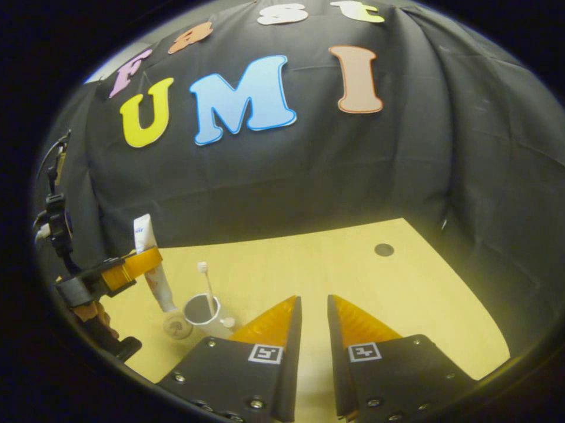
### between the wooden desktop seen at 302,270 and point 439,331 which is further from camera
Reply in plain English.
The wooden desktop seen at 302,270 is the farther one.

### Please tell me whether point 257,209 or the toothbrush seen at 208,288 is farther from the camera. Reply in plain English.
I'd go with point 257,209.

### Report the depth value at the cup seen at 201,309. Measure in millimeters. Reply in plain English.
Depth: 291mm.

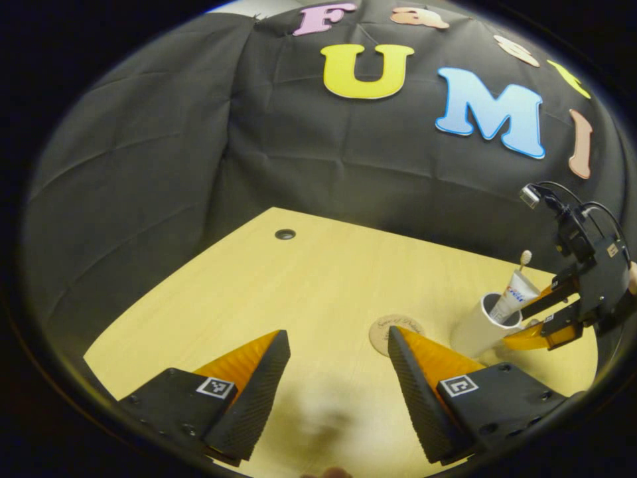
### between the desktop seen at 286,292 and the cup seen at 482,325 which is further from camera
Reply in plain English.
The desktop is the farther one.

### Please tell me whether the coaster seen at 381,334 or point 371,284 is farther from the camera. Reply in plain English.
I'd go with point 371,284.

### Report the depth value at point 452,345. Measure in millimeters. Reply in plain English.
Depth: 267mm.

